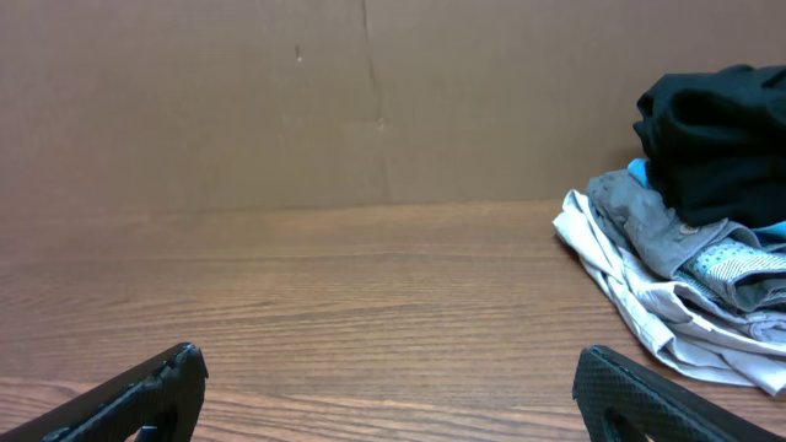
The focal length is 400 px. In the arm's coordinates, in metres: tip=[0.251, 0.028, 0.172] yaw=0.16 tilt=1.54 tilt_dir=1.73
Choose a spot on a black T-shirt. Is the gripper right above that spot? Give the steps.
Black T-shirt: pixel (720, 140)
Spot straight below the gripper: below the picture
Error right in the picture ≈ 0.238 m
Error up in the picture ≈ 0.215 m
Picture right, in the arm's axes = (cos(yaw), sin(yaw)) = (cos(0.16), sin(0.16)) = (0.987, 0.159)
Picture up, in the arm's axes = (-sin(yaw), cos(yaw)) = (-0.159, 0.987)
Move = error right × picture right + error up × picture up = 0.238 × (0.987, 0.159) + 0.215 × (-0.159, 0.987) = (0.201, 0.250) m
Goal = tip + move = (0.251, 0.028) + (0.201, 0.250) = (0.452, 0.278) m
Distance to move = √(0.201² + 0.250²) = 0.321 m
Lined up (within 0.02 m)? 0.321 ≥ 0.02, so no
